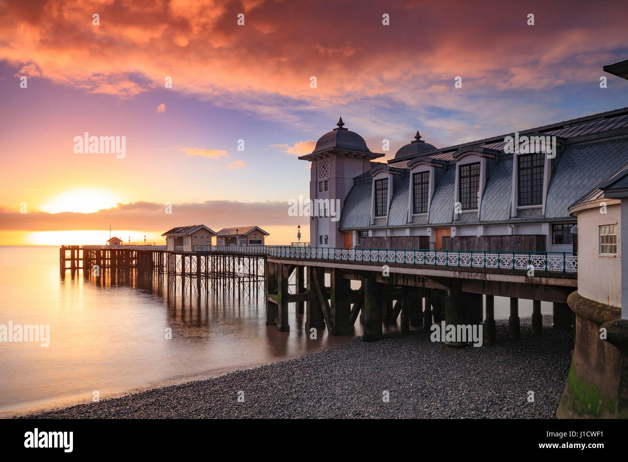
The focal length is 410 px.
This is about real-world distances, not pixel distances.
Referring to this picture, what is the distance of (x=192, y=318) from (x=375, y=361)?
70.9 ft

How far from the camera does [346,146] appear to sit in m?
32.7

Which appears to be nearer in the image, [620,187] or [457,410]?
[620,187]

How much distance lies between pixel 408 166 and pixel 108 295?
42.8 meters

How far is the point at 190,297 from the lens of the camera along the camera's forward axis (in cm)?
4850

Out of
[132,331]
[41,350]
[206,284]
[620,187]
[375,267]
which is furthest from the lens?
[206,284]

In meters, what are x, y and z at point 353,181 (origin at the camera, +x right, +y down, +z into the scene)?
(3.22, -3.96, 33.03)

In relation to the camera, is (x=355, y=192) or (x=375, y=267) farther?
(x=355, y=192)

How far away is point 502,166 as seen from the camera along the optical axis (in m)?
21.7

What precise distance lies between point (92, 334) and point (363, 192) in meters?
22.8

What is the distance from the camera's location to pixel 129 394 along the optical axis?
17.1 metres

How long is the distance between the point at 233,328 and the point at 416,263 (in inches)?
660

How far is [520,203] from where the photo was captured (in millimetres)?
20141

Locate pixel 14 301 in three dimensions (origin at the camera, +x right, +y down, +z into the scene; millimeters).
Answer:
(-37129, 8720, 50719)

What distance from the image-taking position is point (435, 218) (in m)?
24.0

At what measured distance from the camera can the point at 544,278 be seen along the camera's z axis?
13609mm

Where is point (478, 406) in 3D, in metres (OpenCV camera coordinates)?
(4.79, 5.13, 11.95)

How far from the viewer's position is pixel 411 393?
45.5 ft

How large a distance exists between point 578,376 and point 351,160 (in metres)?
25.0

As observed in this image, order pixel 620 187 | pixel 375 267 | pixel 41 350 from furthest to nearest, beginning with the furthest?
pixel 41 350 → pixel 375 267 → pixel 620 187

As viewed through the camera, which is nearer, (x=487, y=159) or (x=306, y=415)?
(x=306, y=415)

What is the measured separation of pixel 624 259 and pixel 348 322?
18.0 metres
